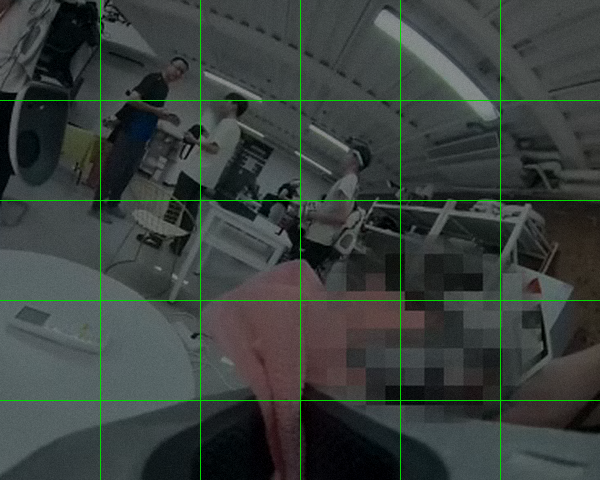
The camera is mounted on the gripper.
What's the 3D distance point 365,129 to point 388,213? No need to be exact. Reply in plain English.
About 5ft apart.
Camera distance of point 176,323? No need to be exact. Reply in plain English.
Roughly 5ft.
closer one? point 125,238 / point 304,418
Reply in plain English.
point 304,418
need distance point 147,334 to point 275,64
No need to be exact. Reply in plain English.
They're about 15ft apart.
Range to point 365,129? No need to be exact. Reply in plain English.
About 13ft.
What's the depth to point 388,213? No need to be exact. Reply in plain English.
Depth: 14ft.
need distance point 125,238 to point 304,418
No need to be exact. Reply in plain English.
Estimated: 9ft.
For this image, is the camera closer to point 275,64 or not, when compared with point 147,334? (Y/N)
N
